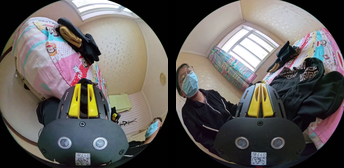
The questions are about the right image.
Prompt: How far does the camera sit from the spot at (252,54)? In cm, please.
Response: 147.9 cm.

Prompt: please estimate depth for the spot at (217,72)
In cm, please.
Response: 119.6 cm.

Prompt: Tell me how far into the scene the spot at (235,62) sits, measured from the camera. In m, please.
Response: 1.231 m.

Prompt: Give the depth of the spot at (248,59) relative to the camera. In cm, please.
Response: 153.1 cm.

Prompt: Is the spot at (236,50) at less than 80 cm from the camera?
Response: No.

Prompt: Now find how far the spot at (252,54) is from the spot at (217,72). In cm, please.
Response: 134.0 cm.

